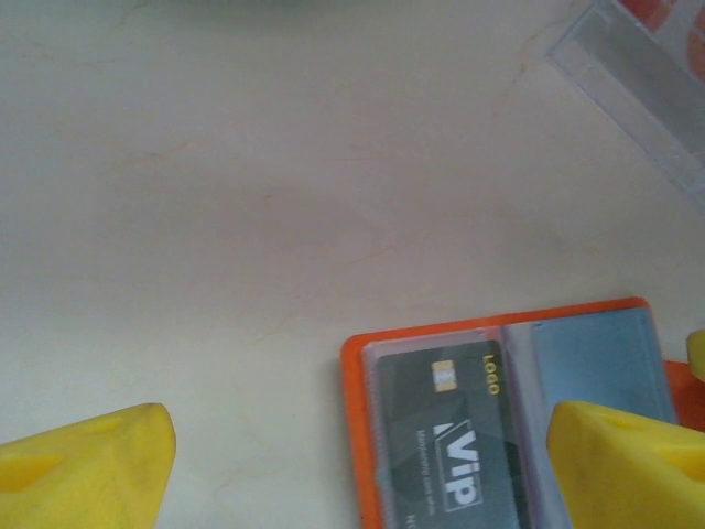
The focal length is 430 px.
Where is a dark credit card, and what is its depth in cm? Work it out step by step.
Position in the image: (454, 463)
Opposite edges: (388, 451), (515, 433)
Span in pixels = sqrt((515 - 388)^2 + (451 - 433)^2) = 128 px
Actual span ≈ 5.1 cm
Depth = focal length * actual span / span in pixels = 430 * 5.1 / 128 = 17.1 cm
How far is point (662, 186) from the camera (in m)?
0.216
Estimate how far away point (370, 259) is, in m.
0.188
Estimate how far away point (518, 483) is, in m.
0.165
